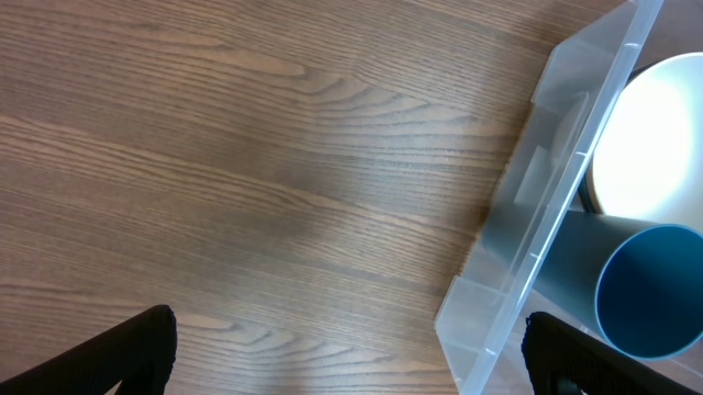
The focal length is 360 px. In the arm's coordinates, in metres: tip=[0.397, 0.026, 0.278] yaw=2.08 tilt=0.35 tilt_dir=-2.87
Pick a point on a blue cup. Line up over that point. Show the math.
Blue cup: pixel (638, 316)
Going straight down, the gripper lands at: (328, 198)
Gap right in the image ~ 0.222 m
Gap up in the image ~ -0.068 m
Image right, in the arm's axes = (cos(yaw), sin(yaw)) = (cos(2.08), sin(2.08)) = (-0.487, 0.873)
Image up, in the arm's axes = (-sin(yaw), cos(yaw)) = (-0.873, -0.487)
Move = gap right * image right + gap up * image up = 0.222 * (-0.487, 0.873) + (-0.068) * (-0.873, -0.487) = (-0.049, 0.227) m
New position = tip + move = (0.397, 0.026) + (-0.049, 0.227) = (0.348, 0.253) m
Distance to move = sqrt((-0.049)**2 + 0.227**2) = 0.232 m
Lined up already (within 0.02 m)? 0.232 >= 0.02, so no
